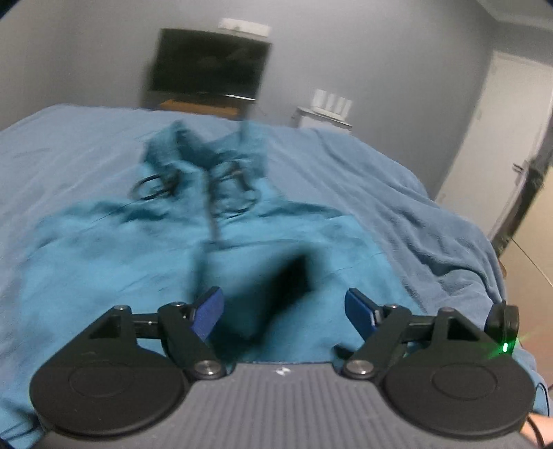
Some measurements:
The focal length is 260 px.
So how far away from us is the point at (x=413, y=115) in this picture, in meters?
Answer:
Approximately 1.921 m
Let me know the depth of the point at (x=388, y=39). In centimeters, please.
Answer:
Approximately 151.6 cm
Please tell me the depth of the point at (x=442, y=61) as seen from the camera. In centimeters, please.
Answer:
Approximately 160.5 cm
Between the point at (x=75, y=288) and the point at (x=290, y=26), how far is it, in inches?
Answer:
Approximately 80.0 in
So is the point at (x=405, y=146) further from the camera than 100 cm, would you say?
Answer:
Yes
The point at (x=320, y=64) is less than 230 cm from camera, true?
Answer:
Yes
